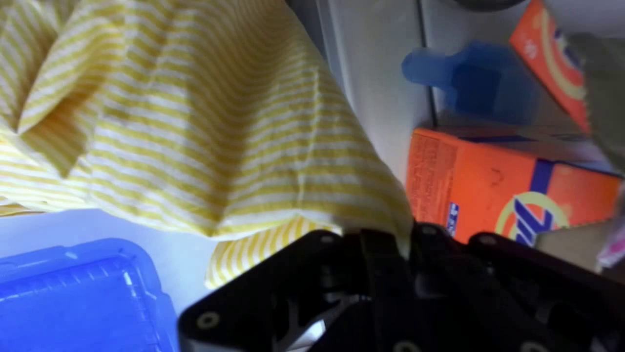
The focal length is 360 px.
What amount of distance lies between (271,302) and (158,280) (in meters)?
0.30

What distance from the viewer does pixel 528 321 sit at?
7.6 cm

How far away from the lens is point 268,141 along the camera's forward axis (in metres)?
0.15

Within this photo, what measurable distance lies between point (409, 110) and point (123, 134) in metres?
0.29

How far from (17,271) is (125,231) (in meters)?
0.09

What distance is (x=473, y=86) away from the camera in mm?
353

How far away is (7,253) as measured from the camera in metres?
0.33

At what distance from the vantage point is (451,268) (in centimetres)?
9.8

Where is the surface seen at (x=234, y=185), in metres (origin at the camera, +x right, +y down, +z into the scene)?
(-0.033, 0.004, 0.147)

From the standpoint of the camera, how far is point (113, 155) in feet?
0.47

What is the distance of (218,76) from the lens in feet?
0.51

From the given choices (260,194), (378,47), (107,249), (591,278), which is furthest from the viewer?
(378,47)

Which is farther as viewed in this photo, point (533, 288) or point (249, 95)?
point (249, 95)

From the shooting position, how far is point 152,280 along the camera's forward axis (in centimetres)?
34.3

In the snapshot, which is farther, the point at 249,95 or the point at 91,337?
the point at 91,337

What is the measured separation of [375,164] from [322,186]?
0.02m

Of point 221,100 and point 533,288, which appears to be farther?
point 221,100

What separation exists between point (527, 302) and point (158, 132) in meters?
0.14

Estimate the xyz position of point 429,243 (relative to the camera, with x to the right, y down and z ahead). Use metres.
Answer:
(0.038, 0.022, 0.120)

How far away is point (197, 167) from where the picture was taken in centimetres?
14.5

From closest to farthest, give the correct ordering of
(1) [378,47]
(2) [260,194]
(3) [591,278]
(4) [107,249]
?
(3) [591,278] → (2) [260,194] → (4) [107,249] → (1) [378,47]

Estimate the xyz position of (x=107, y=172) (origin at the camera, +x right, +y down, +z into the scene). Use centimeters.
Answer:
(-8.4, -0.2, 14.5)

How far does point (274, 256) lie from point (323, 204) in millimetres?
32
